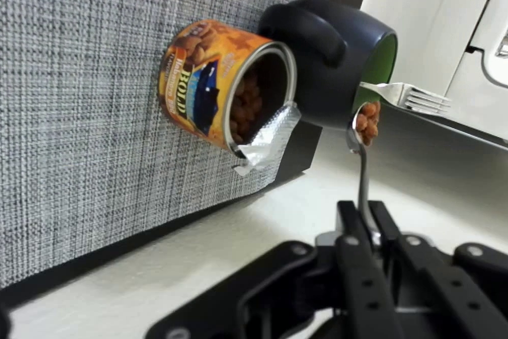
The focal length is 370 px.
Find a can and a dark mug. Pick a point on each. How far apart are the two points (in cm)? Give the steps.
Can: pixel (218, 54), depth ≈ 23.1 cm
Dark mug: pixel (341, 43), depth ≈ 26.8 cm
Gap in the image plane ≈ 8.4 cm
Depth gap = 26.8 − 23.1 = 3.7 cm
Distance = √(gap in the image plane² + depth gap²) = √(8.4² + 3.7²) = 9.2 cm
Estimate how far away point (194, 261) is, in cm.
32.7
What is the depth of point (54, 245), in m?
0.238
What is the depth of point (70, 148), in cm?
21.8
